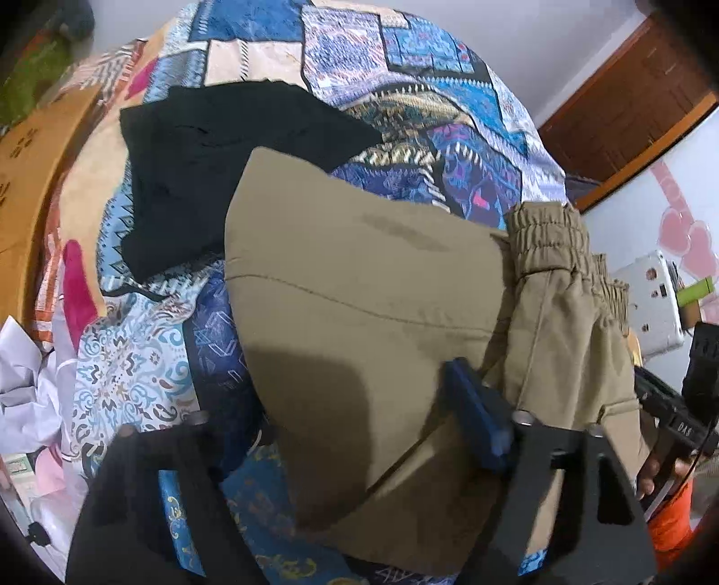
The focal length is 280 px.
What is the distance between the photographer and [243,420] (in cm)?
7.3

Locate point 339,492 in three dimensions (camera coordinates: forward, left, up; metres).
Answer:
(0.081, 0.008, -0.073)

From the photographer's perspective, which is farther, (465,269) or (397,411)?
(465,269)

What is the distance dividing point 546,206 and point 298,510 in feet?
0.677

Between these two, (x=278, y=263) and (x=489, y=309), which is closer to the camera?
(x=278, y=263)

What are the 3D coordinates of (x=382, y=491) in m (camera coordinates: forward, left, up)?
(0.080, -0.008, -0.072)

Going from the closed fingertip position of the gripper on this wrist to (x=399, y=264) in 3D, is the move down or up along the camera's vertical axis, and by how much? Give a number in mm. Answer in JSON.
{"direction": "up", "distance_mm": 46}

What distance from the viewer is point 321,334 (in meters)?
0.095

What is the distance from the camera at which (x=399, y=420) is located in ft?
0.302

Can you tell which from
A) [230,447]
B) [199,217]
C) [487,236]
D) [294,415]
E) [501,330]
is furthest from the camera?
[199,217]

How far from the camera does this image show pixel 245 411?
0.249ft

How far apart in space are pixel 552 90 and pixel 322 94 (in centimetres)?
224.4

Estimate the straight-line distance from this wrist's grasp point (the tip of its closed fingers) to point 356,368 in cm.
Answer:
3.7

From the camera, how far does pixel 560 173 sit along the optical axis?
41.1 centimetres

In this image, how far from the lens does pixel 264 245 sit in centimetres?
9.3

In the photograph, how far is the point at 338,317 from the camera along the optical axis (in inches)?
3.90

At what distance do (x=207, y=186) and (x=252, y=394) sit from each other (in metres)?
0.203

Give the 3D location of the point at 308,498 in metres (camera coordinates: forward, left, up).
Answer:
(0.081, 0.020, -0.078)

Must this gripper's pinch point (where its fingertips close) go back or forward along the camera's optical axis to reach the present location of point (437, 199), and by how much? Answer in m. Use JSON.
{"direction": "forward", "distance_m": 0.059}

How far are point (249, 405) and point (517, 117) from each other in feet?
2.111

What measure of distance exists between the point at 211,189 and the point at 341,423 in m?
0.219

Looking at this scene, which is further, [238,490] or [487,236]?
[487,236]

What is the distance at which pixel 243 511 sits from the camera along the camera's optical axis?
88 mm

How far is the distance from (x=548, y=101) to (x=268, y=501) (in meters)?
2.642

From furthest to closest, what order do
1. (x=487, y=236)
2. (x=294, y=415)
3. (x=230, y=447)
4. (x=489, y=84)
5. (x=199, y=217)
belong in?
(x=489, y=84), (x=199, y=217), (x=487, y=236), (x=294, y=415), (x=230, y=447)

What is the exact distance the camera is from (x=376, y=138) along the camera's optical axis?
9.39 inches

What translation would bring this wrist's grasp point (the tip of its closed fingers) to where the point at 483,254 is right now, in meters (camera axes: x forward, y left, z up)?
(0.011, -0.068, 0.055)
